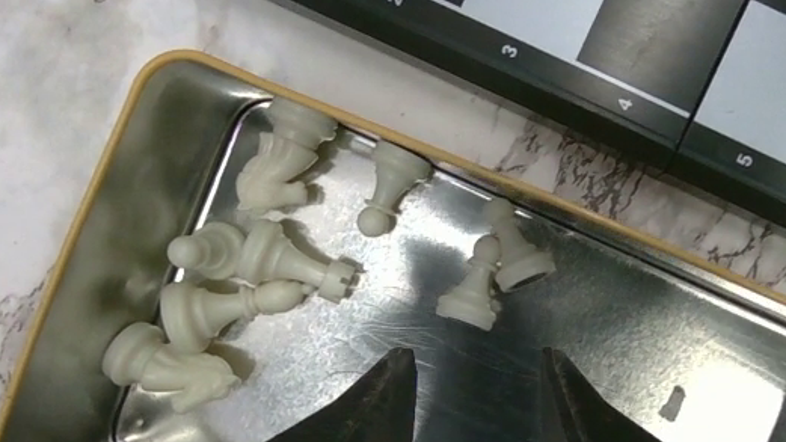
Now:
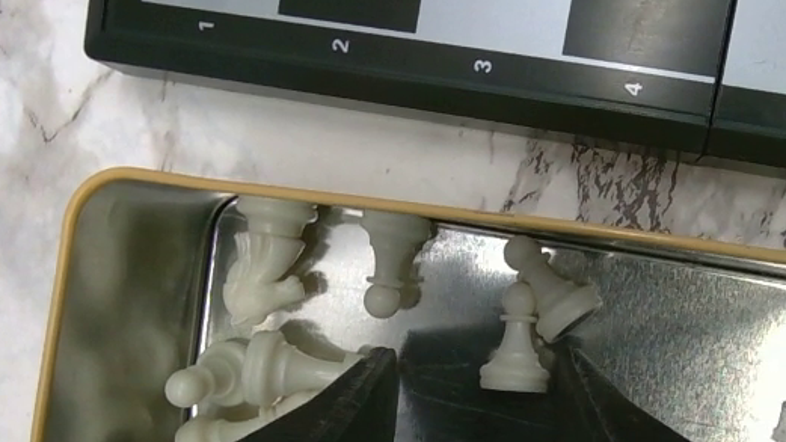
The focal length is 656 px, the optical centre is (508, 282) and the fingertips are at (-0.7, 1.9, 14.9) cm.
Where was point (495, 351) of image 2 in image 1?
[455, 287]
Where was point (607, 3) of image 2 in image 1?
[621, 29]
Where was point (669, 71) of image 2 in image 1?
[655, 98]
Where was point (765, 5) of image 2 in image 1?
[742, 67]
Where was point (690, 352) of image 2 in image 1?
[613, 328]
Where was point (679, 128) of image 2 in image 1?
[652, 146]
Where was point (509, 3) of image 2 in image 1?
[544, 6]
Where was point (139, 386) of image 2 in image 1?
[139, 243]
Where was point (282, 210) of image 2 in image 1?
[308, 123]
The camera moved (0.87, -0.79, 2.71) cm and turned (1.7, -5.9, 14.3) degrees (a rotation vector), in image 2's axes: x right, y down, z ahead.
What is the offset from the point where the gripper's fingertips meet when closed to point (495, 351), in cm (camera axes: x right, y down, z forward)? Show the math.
Same point in image 1: (455, 287)
Lens distortion: small
Without the rotation = (455, 287) rotated by (-1.7, 5.9, -14.3) degrees = (527, 311)
Disparity in y = 311 − 351 = -40 px
Pixels from centre = 311 − 282 = 29 px
Depth = (focal length × move down − pixels from centre × move ahead) / disparity = (656 × (-0.79) − 29 × 2.71) / (-40) = (-518.24 − 78.59) / (-40) = -596.83 / (-40) = 14.9 cm
Right of the camera = (x − centre x) × depth / focal length = (495 − 508) × 14.9 / 656 = -0.3 cm
Down from the camera = (y − centre y) × depth / focal length = (351 − 282) × 14.9 / 656 = 1.6 cm
Offset = (right, down, depth) − fingertips = (-0.3, 1.6, 14.9) − (-0.7, 1.9, 14.9) = (0.4, -0.3, 0.0) cm
Between the fingers? yes
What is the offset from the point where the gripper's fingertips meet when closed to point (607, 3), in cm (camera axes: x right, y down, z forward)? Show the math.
Same point in image 1: (621, 29)
Lens distortion: small
Without the rotation = (621, 29) rotated by (-1.7, 5.9, -14.3) degrees = (625, 18)
Disparity in x = 625 − 607 = 18 px
Pixels from centre = 625 − 508 = 117 px
Depth = (focal length × move right − pixels from centre × move ahead) / disparity = (656 × 0.87 − 117 × 2.71) / 18 = (570.72 − 317.07) / 18 = 253.65 / 18 = 14.1 cm
Right of the camera = (x − centre x) × depth / focal length = (607 − 508) × 14.1 / 656 = 2.1 cm
Down from the camera = (y − centre y) × depth / focal length = (3 − 282) × 14.1 / 656 = -6.0 cm
Offset = (right, down, depth) − fingertips = (2.1, -6.0, 14.1) − (-0.7, 1.9, 14.9) = (2.8, -7.9, -0.8) cm
Between the fingers? no
